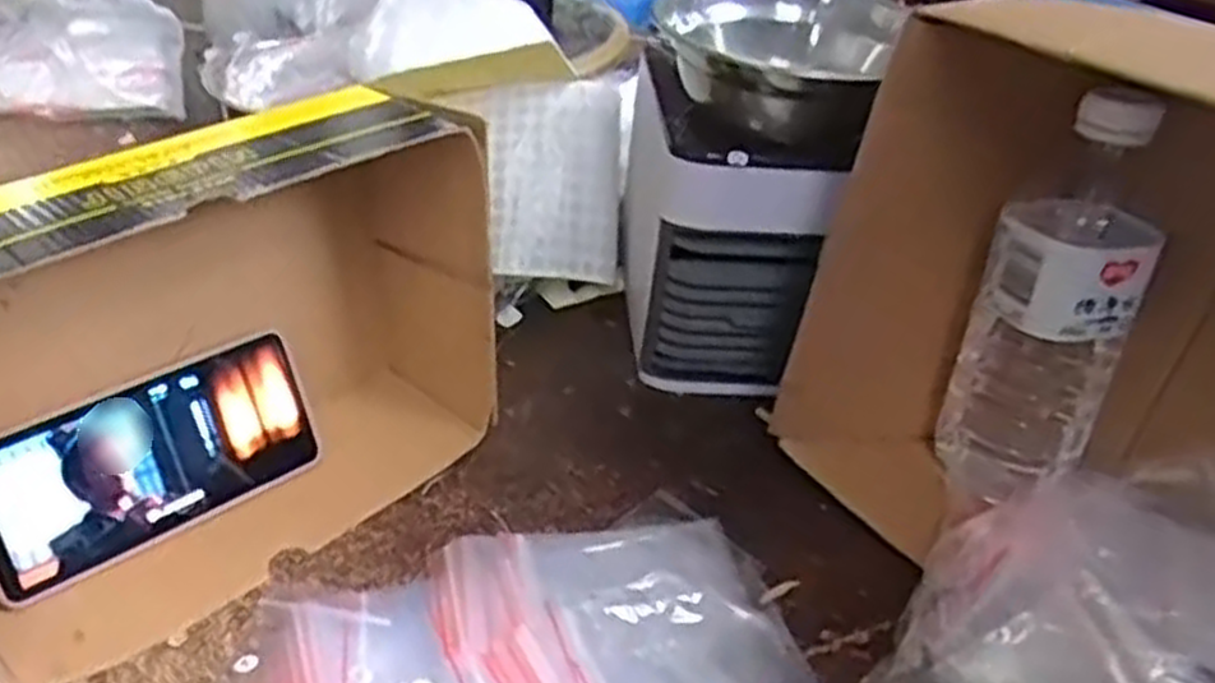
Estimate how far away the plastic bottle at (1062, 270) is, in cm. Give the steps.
Edges: (1126, 87), (987, 504)
Physical size: about 21.8 cm
Size in pixels = sqrt((1126 - 987)^2 + (504 - 87)^2) = 440 px
Focal length: about 990 px
Distance from the camera = focal length * physical size / size in pixels = 990 * 21.8 / 440 = 49.0 cm
